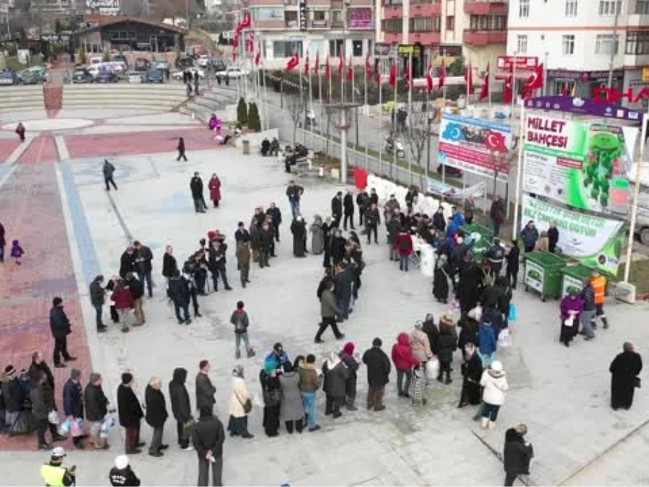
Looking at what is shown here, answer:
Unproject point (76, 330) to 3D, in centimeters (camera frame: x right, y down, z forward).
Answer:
(-556, 194, 1653)

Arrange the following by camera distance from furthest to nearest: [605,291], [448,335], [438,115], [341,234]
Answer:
[438,115], [341,234], [605,291], [448,335]

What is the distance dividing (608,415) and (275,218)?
1199 cm

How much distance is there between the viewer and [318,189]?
29646mm

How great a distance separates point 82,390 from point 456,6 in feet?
192

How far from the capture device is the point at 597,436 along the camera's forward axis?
38.4 feet

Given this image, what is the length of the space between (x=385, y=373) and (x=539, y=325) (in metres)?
5.39

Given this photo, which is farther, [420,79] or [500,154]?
[420,79]

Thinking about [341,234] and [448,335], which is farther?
[341,234]

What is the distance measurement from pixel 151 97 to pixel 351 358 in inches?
2039

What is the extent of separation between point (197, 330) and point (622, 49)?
45.1m

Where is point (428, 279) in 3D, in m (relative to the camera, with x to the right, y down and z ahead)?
(2.75, 0.95, 19.10)

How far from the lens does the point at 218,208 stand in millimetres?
26925

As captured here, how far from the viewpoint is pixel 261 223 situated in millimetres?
20343

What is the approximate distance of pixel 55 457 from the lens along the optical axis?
9.05 m

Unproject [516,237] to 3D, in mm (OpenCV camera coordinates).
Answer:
(5796, -196, 21790)

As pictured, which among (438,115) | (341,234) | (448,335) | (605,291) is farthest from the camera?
(438,115)

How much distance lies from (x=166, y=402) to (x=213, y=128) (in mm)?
34404

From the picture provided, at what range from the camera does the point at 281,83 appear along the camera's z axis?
5027cm

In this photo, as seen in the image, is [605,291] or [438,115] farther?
[438,115]

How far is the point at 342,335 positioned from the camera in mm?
15644

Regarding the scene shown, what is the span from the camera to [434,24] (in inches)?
2683

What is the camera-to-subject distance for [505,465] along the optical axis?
10039 millimetres
